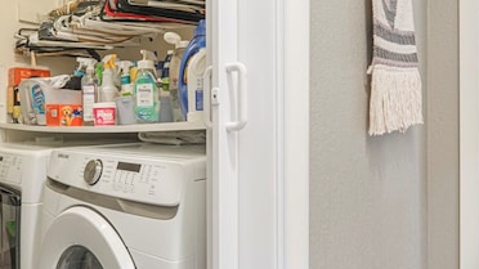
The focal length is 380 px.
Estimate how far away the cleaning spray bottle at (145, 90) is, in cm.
125.3
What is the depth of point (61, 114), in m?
1.631
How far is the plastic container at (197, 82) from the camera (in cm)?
108.6
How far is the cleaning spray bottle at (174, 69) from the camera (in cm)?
128.9
